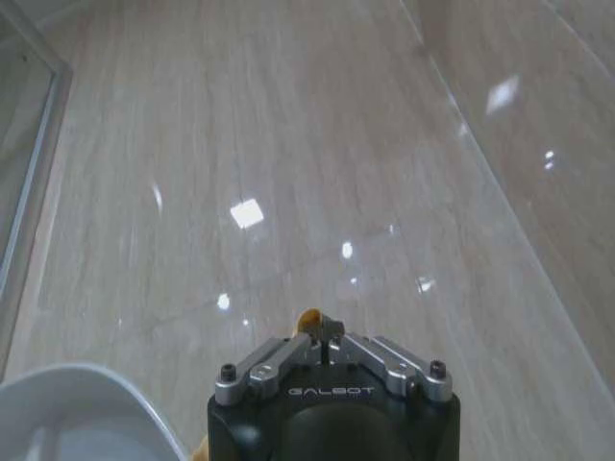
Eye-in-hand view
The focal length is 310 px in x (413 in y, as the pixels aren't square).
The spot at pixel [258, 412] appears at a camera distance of 0.121 m.
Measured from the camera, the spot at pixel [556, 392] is 0.521 m away.
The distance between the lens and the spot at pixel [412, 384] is 0.129 m.
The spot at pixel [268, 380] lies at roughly 0.129 m from the camera.
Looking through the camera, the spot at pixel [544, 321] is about 0.564 m away.
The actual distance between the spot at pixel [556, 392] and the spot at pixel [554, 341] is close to 0.067 m.
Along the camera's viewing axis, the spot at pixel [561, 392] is 0.520 m out.
